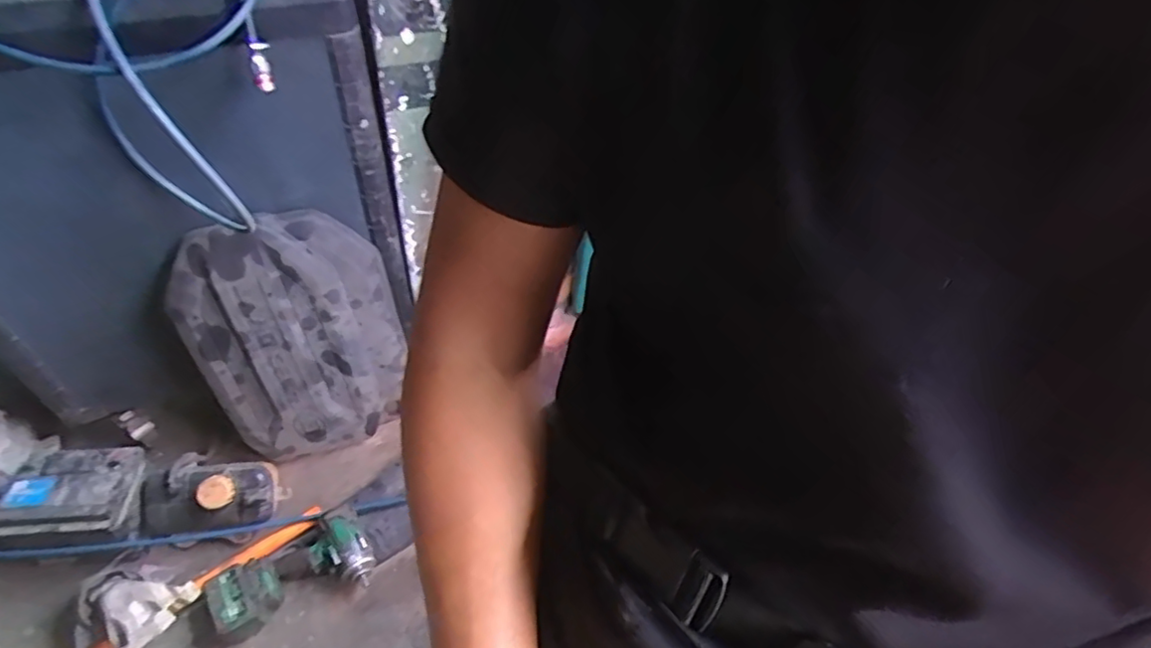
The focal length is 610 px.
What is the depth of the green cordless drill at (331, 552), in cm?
125.8
